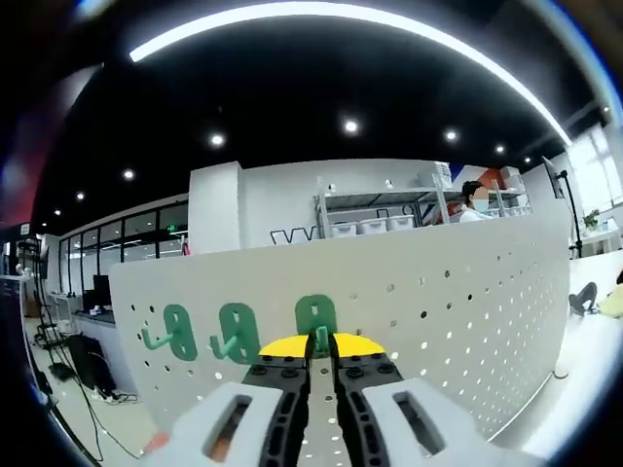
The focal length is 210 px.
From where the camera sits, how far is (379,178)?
9.388 ft

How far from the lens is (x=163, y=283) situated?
0.118 m

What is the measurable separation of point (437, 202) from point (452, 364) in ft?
10.600

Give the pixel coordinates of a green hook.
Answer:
(315, 317)

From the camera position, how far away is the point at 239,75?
154.1 cm

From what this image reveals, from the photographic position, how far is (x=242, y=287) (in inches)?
4.85

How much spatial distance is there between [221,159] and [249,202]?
0.884m

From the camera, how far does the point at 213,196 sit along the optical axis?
2323 mm

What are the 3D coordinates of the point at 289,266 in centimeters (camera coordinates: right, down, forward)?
(-1.7, 1.8, 12.7)

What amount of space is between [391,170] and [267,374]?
10.707 feet

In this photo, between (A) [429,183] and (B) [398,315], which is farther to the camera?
(A) [429,183]

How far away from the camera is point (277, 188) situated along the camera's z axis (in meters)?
2.701

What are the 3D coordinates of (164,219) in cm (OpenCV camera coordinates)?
(-272.7, -33.1, 291.9)

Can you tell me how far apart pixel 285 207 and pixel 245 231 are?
60.6cm

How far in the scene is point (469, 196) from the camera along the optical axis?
122.7 cm

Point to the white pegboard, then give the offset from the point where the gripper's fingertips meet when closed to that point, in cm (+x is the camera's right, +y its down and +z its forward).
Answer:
(458, 301), offset (11.6, 0.0, 0.8)

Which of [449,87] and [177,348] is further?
[449,87]

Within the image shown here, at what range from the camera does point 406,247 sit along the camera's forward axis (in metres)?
0.134

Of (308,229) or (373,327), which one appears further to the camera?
(308,229)
